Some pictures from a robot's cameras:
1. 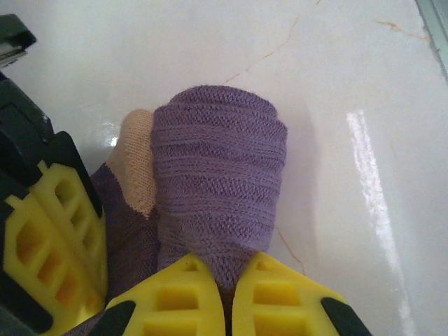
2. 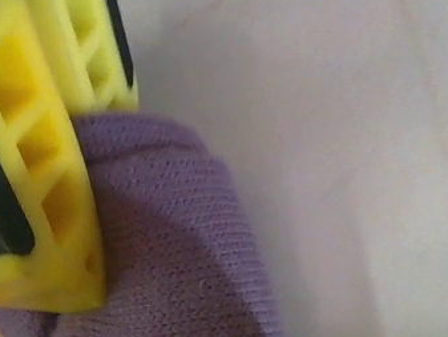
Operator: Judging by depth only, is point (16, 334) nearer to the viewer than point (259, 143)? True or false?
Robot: true
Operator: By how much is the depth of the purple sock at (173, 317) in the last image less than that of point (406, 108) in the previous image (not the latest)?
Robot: 3.3cm
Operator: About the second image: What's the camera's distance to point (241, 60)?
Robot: approximately 14.0cm
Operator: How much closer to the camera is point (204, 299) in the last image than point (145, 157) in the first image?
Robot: 3.7cm
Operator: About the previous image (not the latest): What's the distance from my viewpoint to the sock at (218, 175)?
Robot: approximately 9.5cm
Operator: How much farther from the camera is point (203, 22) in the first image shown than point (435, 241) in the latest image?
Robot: 3.8cm
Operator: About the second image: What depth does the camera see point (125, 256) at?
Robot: approximately 9.4cm
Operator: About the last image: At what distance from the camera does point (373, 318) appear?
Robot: approximately 11.7cm
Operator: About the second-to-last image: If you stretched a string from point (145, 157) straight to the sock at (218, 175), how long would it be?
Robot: approximately 5.2cm
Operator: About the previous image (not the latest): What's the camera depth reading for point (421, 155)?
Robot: approximately 11.8cm
